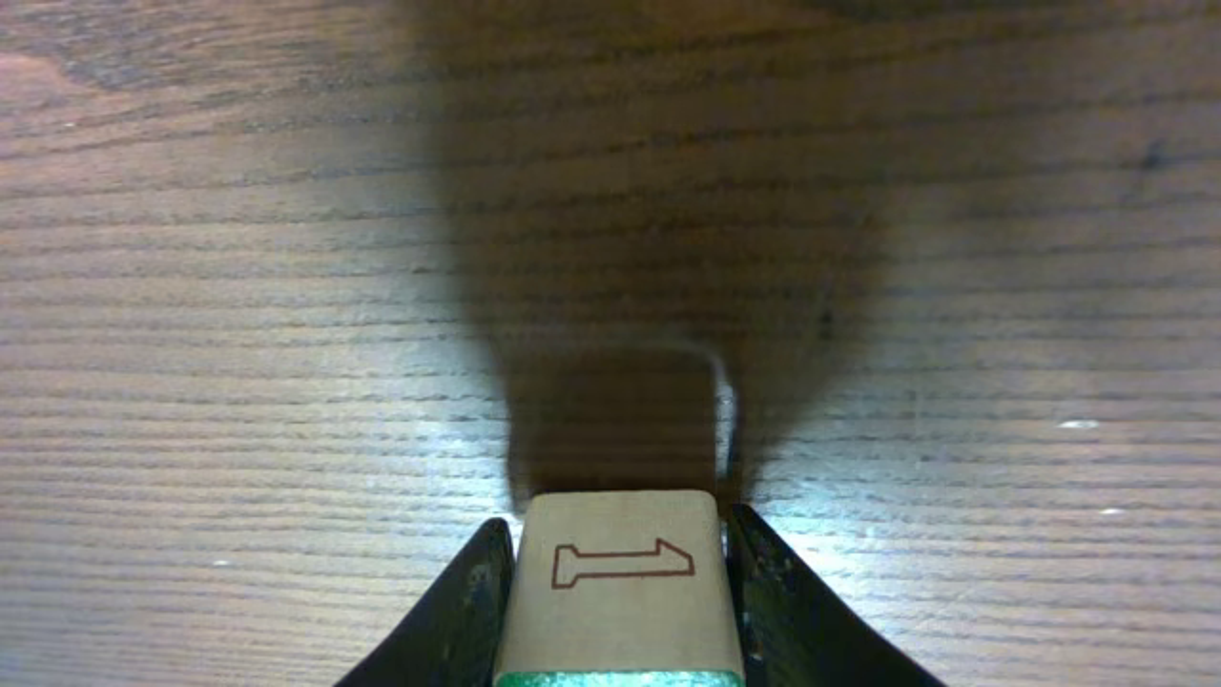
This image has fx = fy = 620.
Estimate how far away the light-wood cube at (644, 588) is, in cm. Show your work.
Actual size ≈ 2.8 cm
Edges: (512, 588), (729, 588)
Apparent size = 729 − 512 = 217 px
Distance = focal length × actual size / apparent size = 620 × 2.8 / 217 = 8.0 cm
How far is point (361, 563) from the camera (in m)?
0.114
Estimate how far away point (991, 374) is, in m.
0.082
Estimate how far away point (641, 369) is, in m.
0.088
